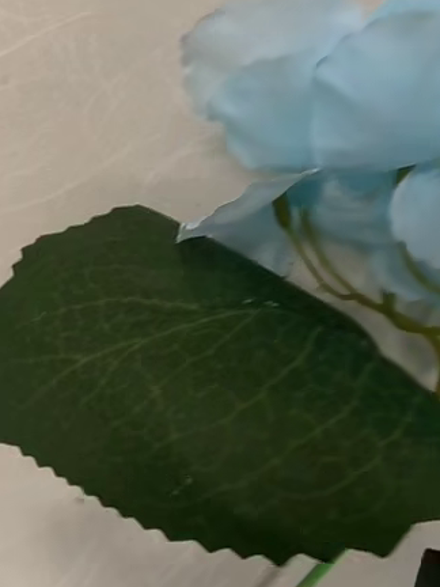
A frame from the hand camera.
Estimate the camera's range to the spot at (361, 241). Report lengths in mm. roughly 136 millimeters
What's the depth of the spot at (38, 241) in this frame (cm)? roughly 12.6 centimeters
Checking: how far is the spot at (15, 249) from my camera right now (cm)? roughly 12.9 centimeters
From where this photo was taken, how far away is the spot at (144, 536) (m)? roughly 0.146 meters
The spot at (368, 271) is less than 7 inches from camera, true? yes
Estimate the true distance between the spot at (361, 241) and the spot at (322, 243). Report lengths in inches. roughly 0.4 inches
